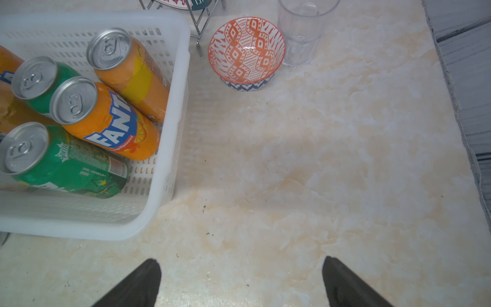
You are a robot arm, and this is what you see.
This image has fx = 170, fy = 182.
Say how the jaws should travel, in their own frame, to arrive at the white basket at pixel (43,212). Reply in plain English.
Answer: In the end effector's own frame, reaching the white basket at pixel (43,212) takes a move of 215 mm left, 41 mm down and 77 mm forward.
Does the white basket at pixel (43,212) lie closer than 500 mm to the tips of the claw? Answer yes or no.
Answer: Yes.
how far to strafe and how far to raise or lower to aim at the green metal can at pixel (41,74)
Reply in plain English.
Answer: In the wrist camera view, aligning the jaws with the green metal can at pixel (41,74) takes a move of 228 mm left and 83 mm up.
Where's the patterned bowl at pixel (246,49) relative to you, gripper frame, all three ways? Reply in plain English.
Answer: Your fingertips get to the patterned bowl if you move the hand 4 mm right, 116 mm up and 286 mm forward.
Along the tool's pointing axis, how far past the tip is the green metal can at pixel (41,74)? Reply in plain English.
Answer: In the pointing direction, the distance still to close between the jaws and the green metal can at pixel (41,74) is 149 mm.
